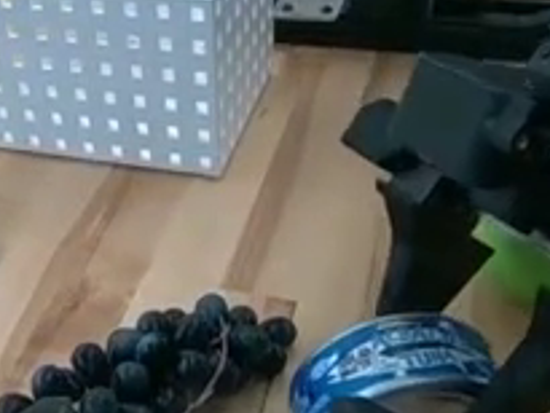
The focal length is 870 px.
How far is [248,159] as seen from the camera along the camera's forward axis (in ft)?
1.903

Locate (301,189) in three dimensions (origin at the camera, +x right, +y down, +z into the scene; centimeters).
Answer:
(1.4, -1.0, 55.3)

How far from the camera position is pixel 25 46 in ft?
1.742

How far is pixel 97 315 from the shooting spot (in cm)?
46.3

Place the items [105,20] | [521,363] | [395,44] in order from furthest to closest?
[395,44] → [105,20] → [521,363]

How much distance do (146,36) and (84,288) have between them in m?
0.150

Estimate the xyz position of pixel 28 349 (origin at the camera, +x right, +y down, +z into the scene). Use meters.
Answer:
(-0.131, 0.076, 0.442)

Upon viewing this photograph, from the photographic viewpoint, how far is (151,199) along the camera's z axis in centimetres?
54.5

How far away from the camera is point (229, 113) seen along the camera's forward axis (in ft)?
1.850

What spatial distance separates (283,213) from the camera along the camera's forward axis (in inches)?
21.08

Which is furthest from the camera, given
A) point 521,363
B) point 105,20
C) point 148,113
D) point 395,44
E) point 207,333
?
point 395,44

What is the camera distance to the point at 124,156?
567mm

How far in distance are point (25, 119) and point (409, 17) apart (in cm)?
29.4

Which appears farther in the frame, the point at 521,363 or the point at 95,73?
the point at 95,73

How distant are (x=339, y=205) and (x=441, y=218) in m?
0.176

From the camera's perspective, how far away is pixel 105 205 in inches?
21.27

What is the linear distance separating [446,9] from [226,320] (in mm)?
380

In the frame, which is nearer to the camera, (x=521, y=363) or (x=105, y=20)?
(x=521, y=363)

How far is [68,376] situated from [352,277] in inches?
7.02

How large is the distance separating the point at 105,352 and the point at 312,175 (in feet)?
0.702

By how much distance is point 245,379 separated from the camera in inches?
16.66

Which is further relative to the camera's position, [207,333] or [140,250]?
[140,250]

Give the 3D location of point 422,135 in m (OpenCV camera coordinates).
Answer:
(0.049, -0.024, 0.317)
